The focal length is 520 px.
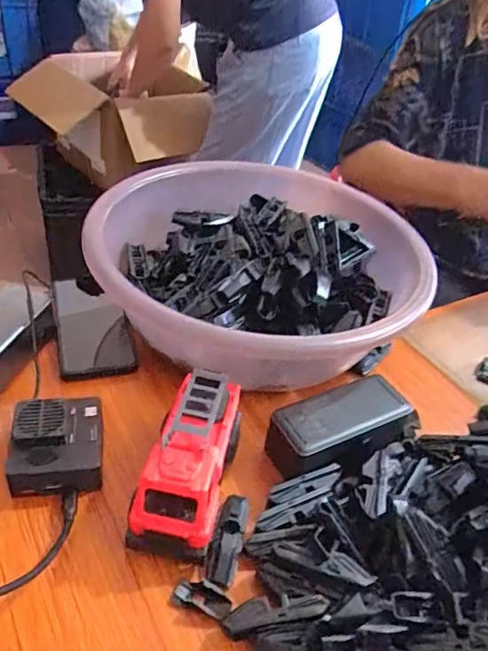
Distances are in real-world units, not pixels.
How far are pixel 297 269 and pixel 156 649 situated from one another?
1.122ft

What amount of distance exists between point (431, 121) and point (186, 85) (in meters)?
0.841

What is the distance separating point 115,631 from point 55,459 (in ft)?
0.441

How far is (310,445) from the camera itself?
43.6cm

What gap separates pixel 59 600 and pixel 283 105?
3.913ft

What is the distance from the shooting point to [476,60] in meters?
0.826

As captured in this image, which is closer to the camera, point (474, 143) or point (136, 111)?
point (474, 143)

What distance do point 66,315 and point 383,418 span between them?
15.32 inches

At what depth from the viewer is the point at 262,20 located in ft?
3.879

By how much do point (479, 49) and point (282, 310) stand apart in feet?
2.022

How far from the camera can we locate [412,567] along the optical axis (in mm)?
381

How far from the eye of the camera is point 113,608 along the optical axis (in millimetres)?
363

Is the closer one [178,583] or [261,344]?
[178,583]

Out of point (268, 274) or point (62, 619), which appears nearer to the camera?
point (62, 619)

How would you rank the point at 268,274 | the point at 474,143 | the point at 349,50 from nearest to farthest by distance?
the point at 268,274
the point at 474,143
the point at 349,50

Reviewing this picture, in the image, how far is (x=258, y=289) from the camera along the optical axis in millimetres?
526

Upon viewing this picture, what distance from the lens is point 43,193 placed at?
1.613 metres

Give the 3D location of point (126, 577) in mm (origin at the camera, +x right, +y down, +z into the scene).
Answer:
(-85, 183, 379)

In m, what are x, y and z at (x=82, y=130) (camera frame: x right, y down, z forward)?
(-0.447, -0.538, 1.443)

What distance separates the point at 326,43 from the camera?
3.944 ft

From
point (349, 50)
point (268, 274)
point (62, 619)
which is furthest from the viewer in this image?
point (349, 50)

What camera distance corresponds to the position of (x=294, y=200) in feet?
2.220

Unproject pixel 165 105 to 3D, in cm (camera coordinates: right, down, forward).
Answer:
(-20.8, -58.4, 138.4)
